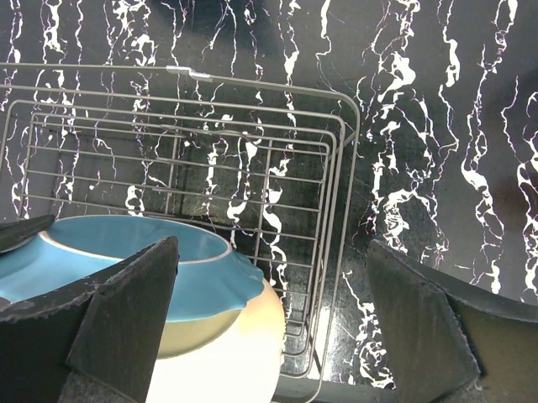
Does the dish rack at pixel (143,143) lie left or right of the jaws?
Left
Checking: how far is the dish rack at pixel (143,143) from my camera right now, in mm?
Roughly 405 mm
